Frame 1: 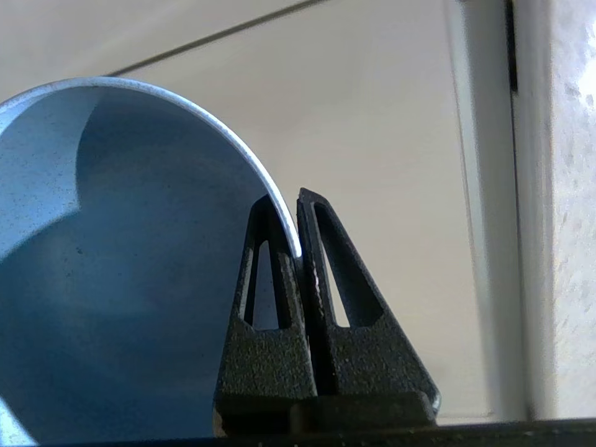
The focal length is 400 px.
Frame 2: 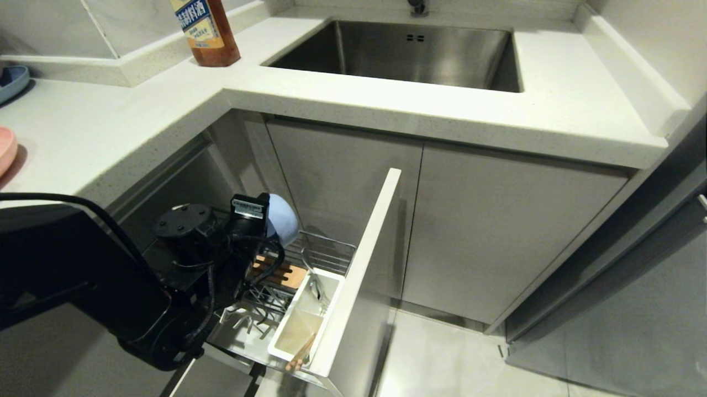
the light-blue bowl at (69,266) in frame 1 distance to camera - 6.4 in
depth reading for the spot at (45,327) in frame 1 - 6.1 in
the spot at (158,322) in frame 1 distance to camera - 6.7 in
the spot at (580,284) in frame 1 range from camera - 9.1 in
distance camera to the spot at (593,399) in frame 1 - 10.4 in
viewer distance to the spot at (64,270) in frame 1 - 6.3 in
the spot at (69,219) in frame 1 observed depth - 6.3 in
